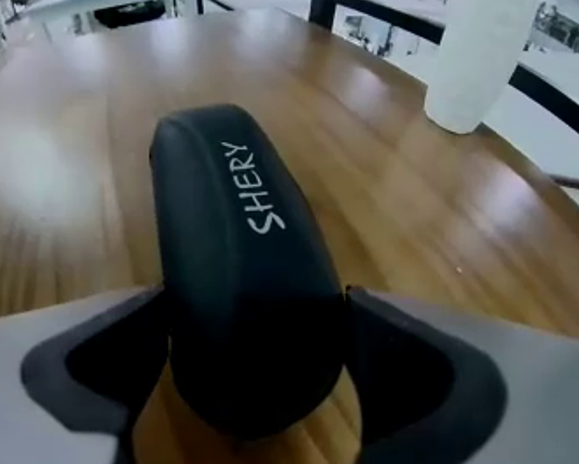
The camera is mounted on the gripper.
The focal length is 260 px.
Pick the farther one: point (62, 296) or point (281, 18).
Point (281, 18).
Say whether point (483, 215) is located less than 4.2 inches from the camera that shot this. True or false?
False.
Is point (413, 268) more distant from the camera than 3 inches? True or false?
True.
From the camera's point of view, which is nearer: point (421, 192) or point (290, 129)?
Point (421, 192).
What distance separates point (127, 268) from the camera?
Roughly 5.4 inches.
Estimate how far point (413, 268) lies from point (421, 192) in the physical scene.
Roughly 2.6 inches.
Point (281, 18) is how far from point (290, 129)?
Roughly 15.7 inches.
